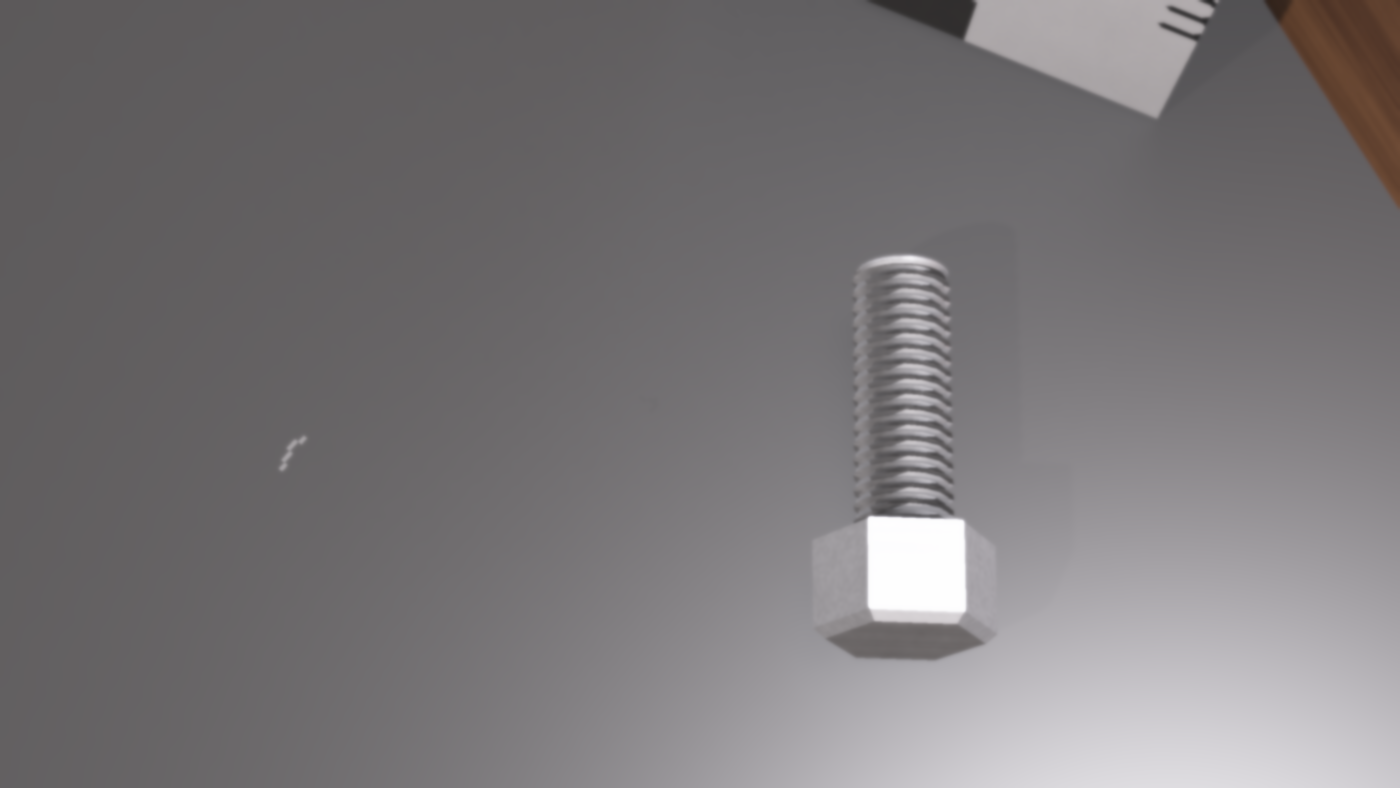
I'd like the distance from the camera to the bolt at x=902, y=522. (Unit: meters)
0.427
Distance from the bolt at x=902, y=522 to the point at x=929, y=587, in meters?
0.011
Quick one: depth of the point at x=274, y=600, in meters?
0.442
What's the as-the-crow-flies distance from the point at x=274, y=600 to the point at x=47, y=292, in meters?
0.064
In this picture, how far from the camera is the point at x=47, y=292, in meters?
0.456
